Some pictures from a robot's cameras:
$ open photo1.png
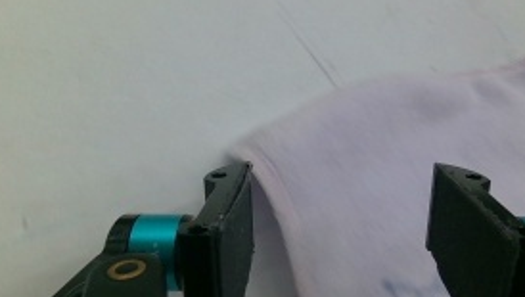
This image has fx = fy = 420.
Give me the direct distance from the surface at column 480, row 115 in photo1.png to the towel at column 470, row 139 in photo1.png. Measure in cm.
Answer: 1.9 cm
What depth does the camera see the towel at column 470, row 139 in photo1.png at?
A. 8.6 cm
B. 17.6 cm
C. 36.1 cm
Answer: B. 17.6 cm
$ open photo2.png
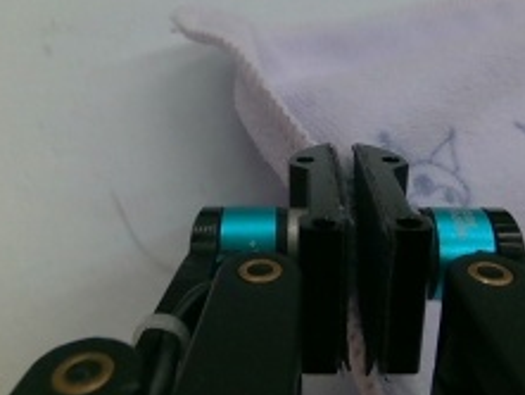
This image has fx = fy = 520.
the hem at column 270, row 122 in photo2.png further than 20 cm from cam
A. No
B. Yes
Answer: A. No
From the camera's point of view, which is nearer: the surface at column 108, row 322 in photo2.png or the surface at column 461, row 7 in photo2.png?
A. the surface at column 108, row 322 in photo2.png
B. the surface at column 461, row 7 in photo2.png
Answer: A. the surface at column 108, row 322 in photo2.png
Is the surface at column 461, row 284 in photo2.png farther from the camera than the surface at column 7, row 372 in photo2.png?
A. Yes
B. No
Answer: B. No
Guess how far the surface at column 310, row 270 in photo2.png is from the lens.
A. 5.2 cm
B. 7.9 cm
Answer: B. 7.9 cm
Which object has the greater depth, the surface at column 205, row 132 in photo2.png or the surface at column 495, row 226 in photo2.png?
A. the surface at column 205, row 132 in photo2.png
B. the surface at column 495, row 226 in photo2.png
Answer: A. the surface at column 205, row 132 in photo2.png
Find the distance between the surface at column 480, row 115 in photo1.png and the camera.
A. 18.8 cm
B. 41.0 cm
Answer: A. 18.8 cm
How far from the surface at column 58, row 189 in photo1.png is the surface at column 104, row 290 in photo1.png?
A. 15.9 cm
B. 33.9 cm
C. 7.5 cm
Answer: C. 7.5 cm
